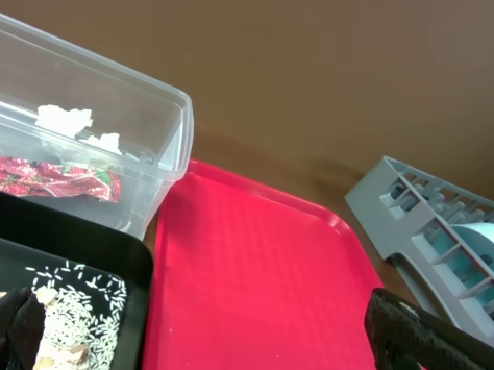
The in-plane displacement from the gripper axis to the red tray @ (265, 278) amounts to 66 mm to the right and 178 mm down.
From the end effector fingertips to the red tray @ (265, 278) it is 285 mm.
